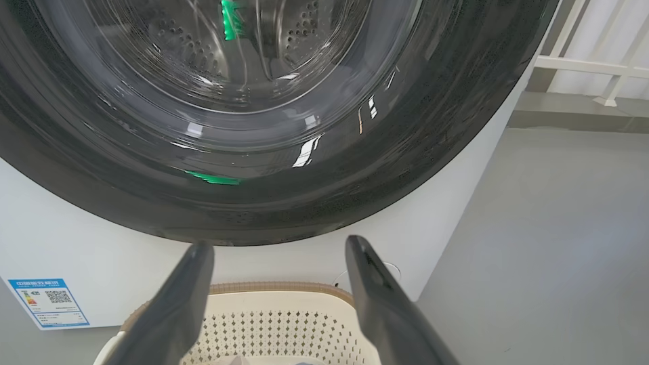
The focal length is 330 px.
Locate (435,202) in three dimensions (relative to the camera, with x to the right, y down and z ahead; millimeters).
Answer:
(133, 24, 422)

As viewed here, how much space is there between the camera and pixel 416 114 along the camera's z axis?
0.303 meters

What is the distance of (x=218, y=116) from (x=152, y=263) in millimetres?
196

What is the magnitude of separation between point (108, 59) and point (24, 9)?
0.066m

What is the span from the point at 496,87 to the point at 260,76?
0.686 ft

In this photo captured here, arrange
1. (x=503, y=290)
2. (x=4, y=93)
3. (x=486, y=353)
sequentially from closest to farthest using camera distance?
(x=4, y=93)
(x=486, y=353)
(x=503, y=290)

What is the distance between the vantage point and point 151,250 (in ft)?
1.205

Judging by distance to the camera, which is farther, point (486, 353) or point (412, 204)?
point (486, 353)

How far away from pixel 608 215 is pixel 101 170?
110.3cm

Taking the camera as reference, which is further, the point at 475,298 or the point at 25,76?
the point at 475,298

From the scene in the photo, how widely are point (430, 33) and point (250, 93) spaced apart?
171 mm

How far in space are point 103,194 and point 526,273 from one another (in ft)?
2.384

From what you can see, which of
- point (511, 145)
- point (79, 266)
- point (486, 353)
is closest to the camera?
point (79, 266)

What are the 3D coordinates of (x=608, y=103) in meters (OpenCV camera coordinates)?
(1.150, -0.322, 1.446)

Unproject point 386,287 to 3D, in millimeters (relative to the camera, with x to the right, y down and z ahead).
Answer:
(16, 27, 88)

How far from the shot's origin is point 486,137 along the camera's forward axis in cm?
37.9

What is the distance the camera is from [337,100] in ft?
1.092

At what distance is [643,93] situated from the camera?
1523mm

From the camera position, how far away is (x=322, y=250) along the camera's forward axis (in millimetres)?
433

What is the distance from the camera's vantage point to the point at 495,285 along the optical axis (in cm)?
63.9

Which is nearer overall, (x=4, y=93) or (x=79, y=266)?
(x=4, y=93)

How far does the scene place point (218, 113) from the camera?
0.328m

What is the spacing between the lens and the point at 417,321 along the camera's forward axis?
78 mm
